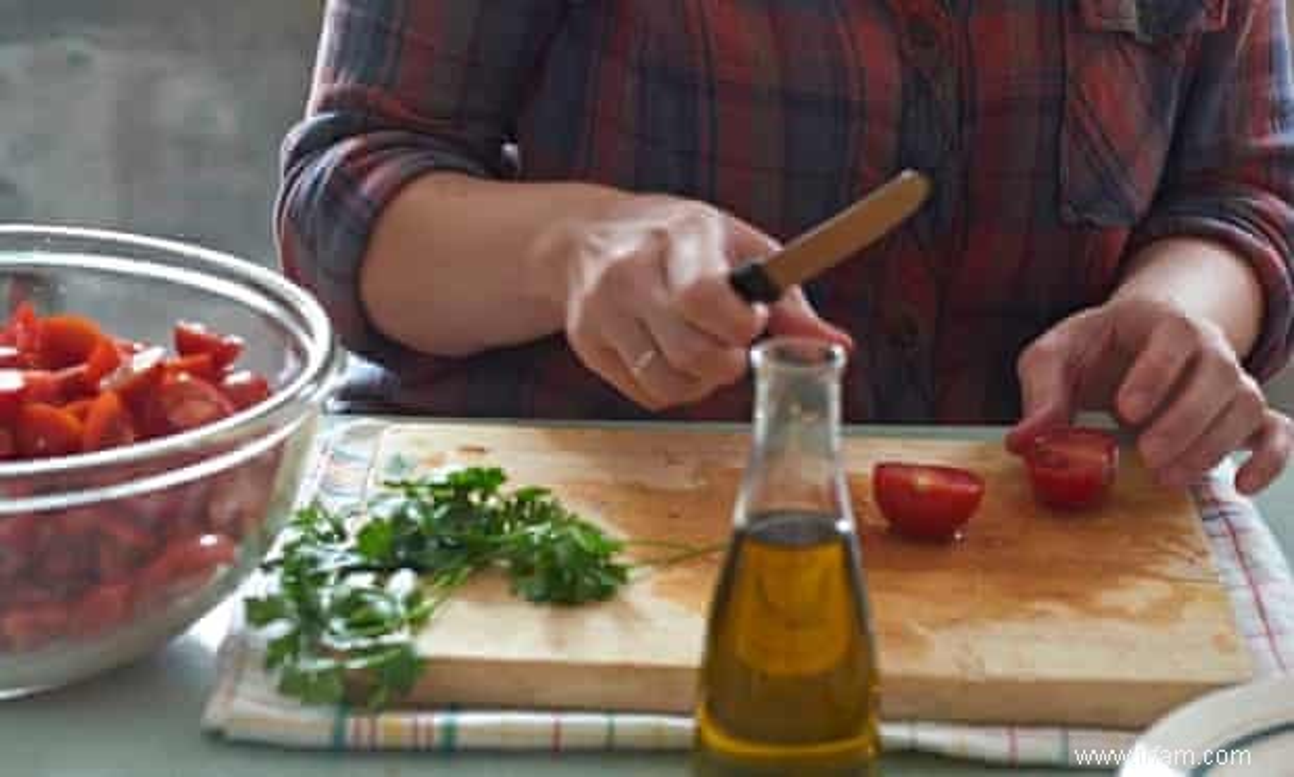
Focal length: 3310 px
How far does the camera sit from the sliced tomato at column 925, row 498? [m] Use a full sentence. The sliced tomato at column 925, row 498 lies at roughly 1.58 m from the camera.
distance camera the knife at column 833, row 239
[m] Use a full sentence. The knife at column 833, row 239 appears at a camera distance of 1.43 m.
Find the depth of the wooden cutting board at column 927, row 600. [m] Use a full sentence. Looking through the camera, the wooden cutting board at column 927, row 600 is about 1.52 m away.
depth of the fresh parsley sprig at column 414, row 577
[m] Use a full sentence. Measured from the camera, the fresh parsley sprig at column 414, row 577 is 1.50 m away.
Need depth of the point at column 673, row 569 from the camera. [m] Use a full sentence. Looking through the camera, the point at column 673, row 569 is about 1.55 m away.
